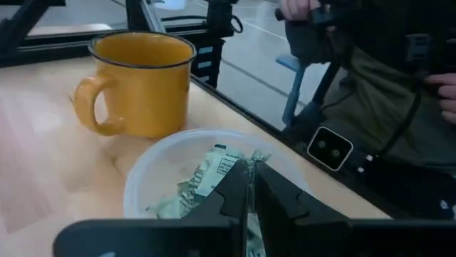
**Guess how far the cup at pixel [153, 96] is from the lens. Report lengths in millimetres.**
It's about 242 millimetres away.

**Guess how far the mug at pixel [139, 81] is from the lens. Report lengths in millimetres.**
It's about 226 millimetres away.

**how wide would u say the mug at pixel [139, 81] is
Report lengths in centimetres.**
10.4 centimetres wide.

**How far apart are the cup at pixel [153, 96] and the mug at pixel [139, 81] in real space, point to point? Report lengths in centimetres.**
Roughly 2.2 centimetres in a straight line.

